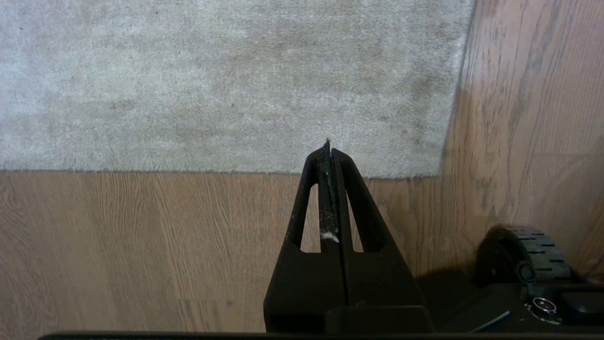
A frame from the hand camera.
Looking at this photo, is point x=88, y=306 farther from the camera than point x=234, y=94?
Options: No | Yes
Yes
I need to know if point x=504, y=175 is closer than 30 cm to the camera.
Options: No | Yes
No
What is the depth value of the wheel seen at x=528, y=250?
Options: 75 cm | 44 cm
44 cm
Taking depth into account, what's the distance between point x=234, y=94 and point x=88, y=306?
Options: 28 cm | 128 cm | 60 cm | 273 cm
60 cm
Estimate depth: point x=424, y=212.
Options: 54 cm | 106 cm | 207 cm
54 cm
What is the direct line distance between point x=424, y=212 and the wheel seen at x=528, y=250?
Options: 101 cm | 16 cm | 54 cm | 29 cm
16 cm
Which one is closer up, point x=198, y=305 or point x=322, y=114?
Options: point x=322, y=114 | point x=198, y=305
point x=322, y=114
i need the depth for point x=538, y=19
Options: 172 cm | 21 cm | 43 cm | 86 cm
43 cm
